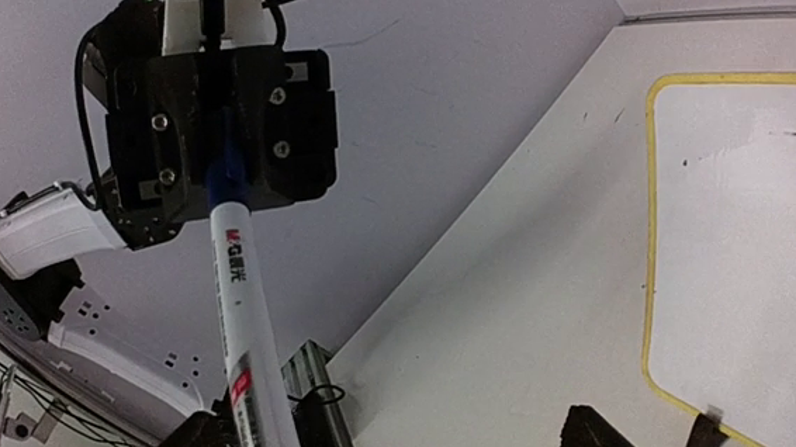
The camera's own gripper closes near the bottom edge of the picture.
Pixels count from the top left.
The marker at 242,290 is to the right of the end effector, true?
no
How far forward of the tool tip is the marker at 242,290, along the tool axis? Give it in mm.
around 15 millimeters
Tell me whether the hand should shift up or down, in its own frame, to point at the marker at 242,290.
up
